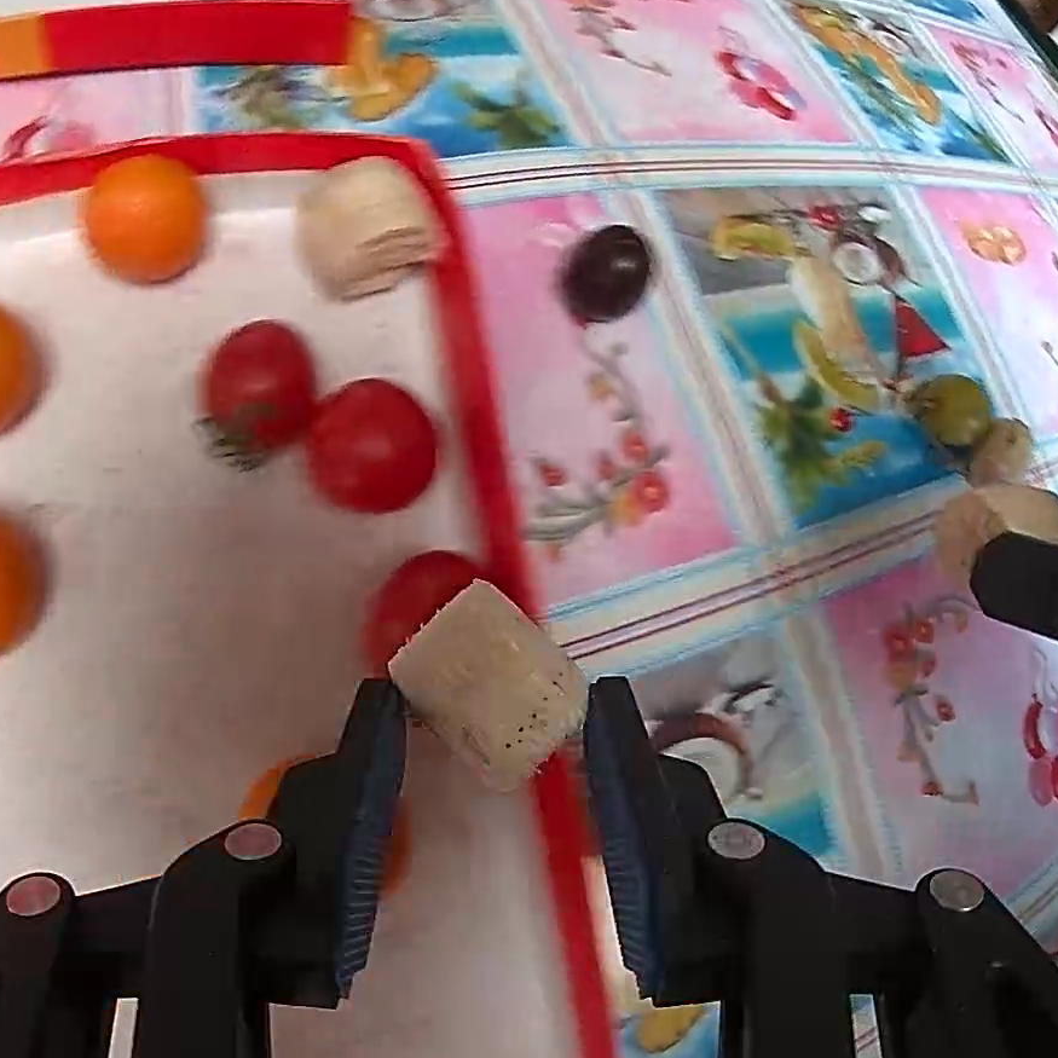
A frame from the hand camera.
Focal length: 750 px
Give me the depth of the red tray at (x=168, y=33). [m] 0.205 meters.
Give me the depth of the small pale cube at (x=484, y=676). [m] 0.110 meters.
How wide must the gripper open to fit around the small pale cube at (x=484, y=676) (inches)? 1.1 inches.
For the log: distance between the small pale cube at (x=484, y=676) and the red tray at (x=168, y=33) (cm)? 24.2 centimeters.
